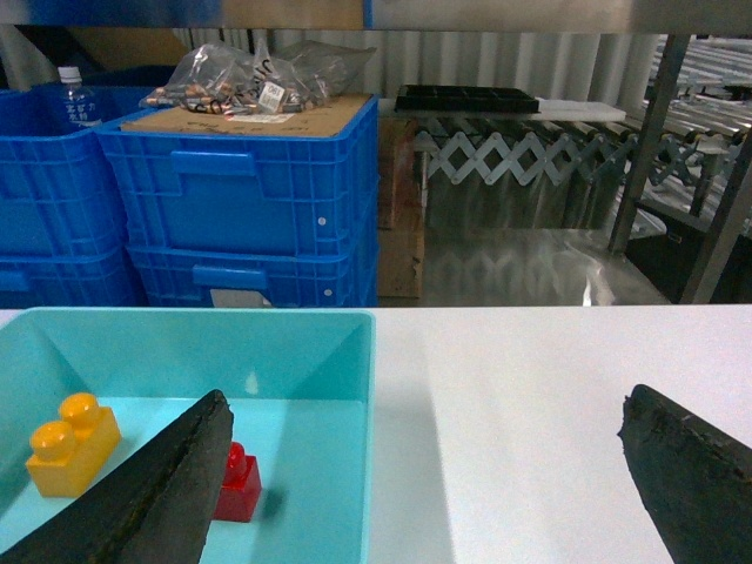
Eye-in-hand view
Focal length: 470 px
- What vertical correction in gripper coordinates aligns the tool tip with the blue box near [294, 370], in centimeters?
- The gripper's vertical error to the blue box near [294, 370], expressed in its own frame, is 21.3 cm down.
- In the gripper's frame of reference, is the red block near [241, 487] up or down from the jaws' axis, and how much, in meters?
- The up/down move of the end effector in its own frame that lines it up with the red block near [241, 487] is 0.210 m down.
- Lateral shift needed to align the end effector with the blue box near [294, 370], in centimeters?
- My estimate is 9.5 cm to the left.
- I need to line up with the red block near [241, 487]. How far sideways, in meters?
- 0.109 m to the left to line up with the red block near [241, 487].
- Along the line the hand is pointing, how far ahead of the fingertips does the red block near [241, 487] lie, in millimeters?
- About 138 mm along the axis.
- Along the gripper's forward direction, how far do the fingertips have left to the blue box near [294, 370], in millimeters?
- About 268 mm, forward only.
